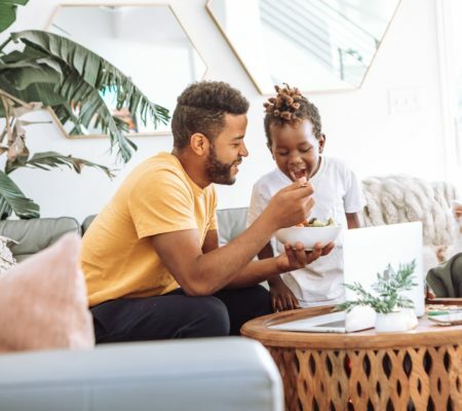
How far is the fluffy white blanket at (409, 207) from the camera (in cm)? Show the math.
Edges: (363, 211), (457, 227)
True size ≈ 38.7 cm
Size in the image = √((457 − 363)² + (227 − 211)²) = 95 px
Focal length ≈ 900 px
Depth = focal length × true size / size in the image = 900 × 38.7 / 95 = 366.6 cm
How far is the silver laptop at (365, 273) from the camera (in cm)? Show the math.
Edges: (409, 222), (409, 329)
True size ≈ 23.7 cm
Size in the image = 329 − 222 = 107 px
Depth = focal length × true size / size in the image = 900 × 23.7 / 107 = 199.3 cm
